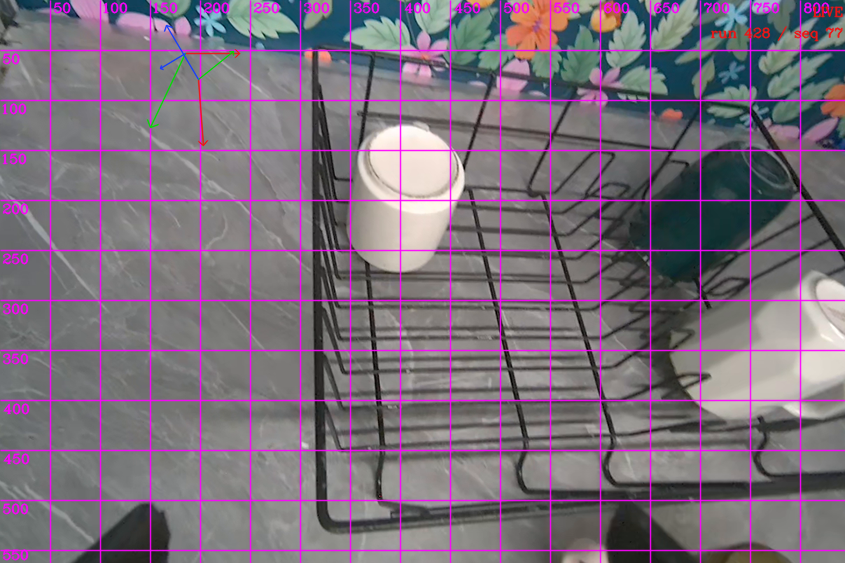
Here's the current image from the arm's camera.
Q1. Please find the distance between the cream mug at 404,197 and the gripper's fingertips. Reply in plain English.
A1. Close to 0.259 m.

